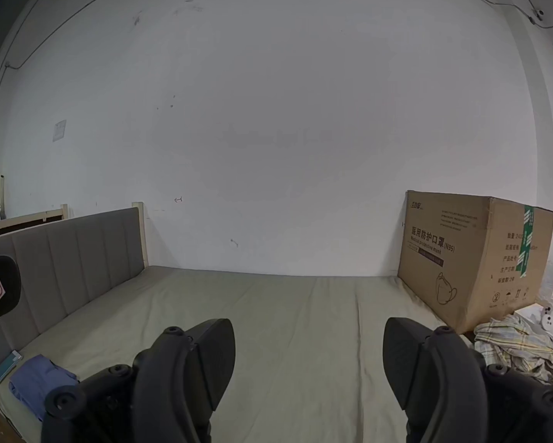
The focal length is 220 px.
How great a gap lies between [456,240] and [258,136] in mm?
1011

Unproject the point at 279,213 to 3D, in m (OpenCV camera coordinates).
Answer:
(0.017, -0.040, 1.114)

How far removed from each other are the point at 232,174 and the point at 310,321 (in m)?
0.790

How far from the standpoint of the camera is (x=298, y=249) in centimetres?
113.2

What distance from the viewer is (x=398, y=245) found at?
3.541 ft

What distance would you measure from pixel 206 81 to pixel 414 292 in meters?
1.576

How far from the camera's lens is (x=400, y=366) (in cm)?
7.2

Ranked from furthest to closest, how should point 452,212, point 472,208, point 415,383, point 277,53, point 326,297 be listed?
1. point 277,53
2. point 326,297
3. point 452,212
4. point 472,208
5. point 415,383

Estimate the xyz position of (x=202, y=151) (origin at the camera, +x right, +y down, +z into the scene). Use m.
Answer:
(-0.402, -0.371, 1.104)

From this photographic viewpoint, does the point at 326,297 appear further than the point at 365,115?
No

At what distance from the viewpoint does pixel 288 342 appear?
594 mm

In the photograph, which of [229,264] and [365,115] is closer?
[365,115]

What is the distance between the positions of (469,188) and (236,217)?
4.490 ft

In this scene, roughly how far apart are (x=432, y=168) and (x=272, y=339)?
1155mm

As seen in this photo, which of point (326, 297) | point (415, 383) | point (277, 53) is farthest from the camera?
point (277, 53)

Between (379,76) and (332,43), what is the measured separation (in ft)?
1.074

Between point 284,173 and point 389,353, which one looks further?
point 284,173

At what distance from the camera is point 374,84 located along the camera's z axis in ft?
3.129

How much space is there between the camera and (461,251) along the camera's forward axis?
0.580 m

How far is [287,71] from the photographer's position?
3.267ft

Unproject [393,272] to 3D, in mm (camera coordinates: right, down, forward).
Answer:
(660, 292, 1103)

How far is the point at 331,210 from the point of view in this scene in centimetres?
108.8

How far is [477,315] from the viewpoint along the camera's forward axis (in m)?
0.492
